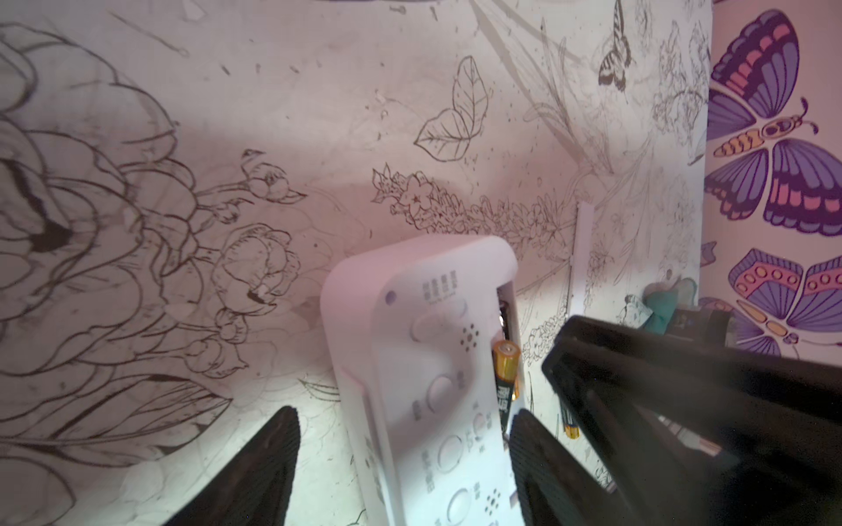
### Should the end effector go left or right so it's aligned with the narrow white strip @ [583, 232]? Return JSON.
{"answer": "right"}

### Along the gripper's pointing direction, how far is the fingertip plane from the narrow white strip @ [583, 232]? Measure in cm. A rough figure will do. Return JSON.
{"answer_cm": 17}

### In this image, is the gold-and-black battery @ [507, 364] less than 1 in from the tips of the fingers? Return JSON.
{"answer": false}

